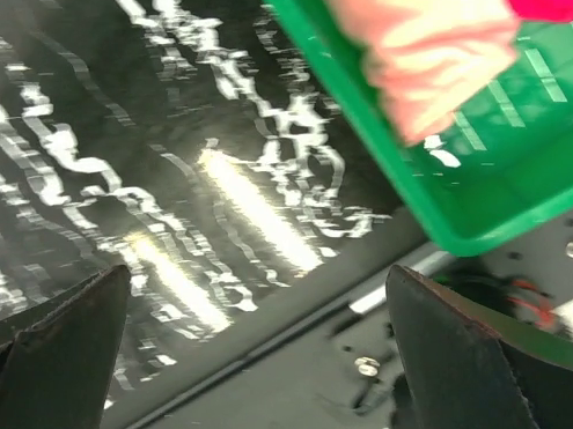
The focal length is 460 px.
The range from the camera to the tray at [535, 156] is 28.3 centimetres.
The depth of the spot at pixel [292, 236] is 34.2 centimetres.
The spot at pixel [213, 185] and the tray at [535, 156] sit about 21.3 centimetres from each other.
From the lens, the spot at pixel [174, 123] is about 32.1 centimetres away.
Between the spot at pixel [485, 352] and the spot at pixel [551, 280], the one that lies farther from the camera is the spot at pixel [551, 280].
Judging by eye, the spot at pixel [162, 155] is 33.2 centimetres from the camera.
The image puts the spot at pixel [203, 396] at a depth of 42.1 centimetres.
